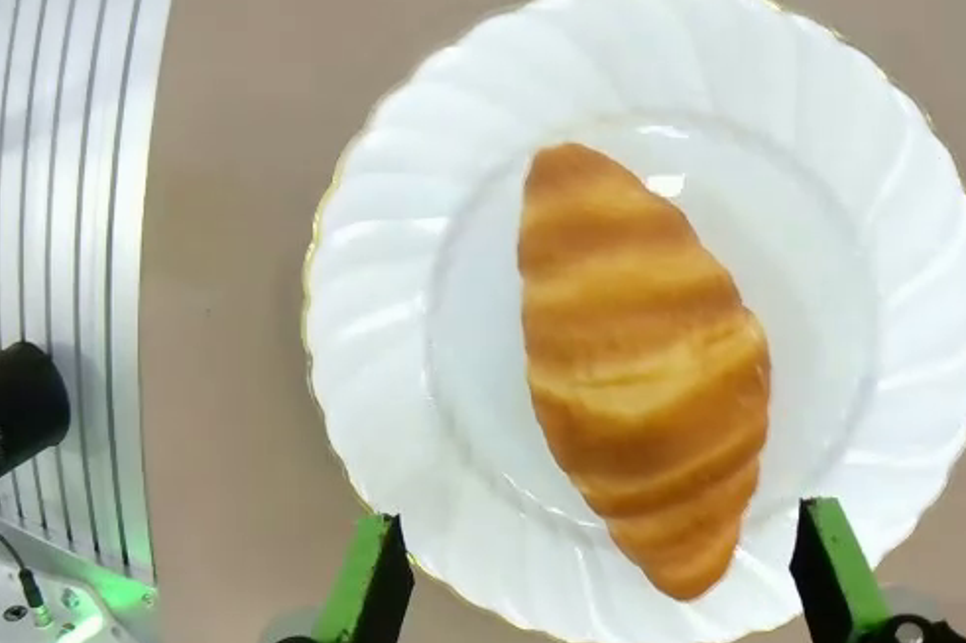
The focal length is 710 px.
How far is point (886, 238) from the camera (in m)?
0.202
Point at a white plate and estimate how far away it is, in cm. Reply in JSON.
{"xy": [860, 195], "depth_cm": 20.0}
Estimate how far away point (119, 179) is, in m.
0.383
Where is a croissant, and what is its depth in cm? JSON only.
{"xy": [642, 356], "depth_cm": 18.1}
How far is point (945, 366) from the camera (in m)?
0.208
